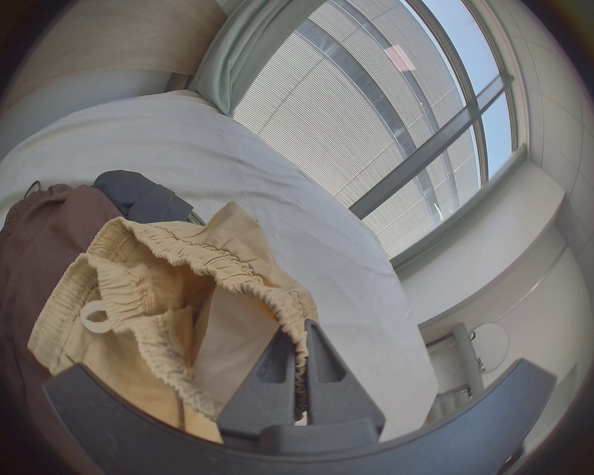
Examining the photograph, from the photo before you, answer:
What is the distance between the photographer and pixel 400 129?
3.203 ft

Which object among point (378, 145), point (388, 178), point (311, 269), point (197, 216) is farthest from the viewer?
point (388, 178)

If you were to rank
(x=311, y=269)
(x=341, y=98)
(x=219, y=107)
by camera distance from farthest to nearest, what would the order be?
1. (x=341, y=98)
2. (x=219, y=107)
3. (x=311, y=269)

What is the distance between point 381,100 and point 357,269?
1169 mm

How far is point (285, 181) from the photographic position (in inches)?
26.11

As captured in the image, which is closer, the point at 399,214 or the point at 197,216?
the point at 197,216

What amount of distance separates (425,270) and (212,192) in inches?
88.31

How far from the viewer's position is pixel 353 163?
1.172 meters

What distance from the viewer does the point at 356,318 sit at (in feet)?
1.379

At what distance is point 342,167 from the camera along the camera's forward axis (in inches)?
46.62

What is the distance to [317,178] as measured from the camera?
4.045 ft

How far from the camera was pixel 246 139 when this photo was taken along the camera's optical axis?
0.663 meters

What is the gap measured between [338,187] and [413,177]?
2.229 ft

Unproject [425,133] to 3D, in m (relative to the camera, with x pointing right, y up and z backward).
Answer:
(1.112, 0.902, -0.988)

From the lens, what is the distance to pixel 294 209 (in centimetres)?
56.1

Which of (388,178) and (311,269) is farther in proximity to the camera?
(388,178)

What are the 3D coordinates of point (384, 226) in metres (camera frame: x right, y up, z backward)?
(0.923, 0.123, -1.563)

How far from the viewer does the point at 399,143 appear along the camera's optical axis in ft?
3.480

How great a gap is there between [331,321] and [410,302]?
191.9 centimetres

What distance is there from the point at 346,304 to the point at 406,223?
5.244 ft

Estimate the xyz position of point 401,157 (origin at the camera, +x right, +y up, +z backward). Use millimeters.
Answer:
(908, 701, -1155)

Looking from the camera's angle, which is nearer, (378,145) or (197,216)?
(197,216)

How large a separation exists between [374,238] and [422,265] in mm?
966
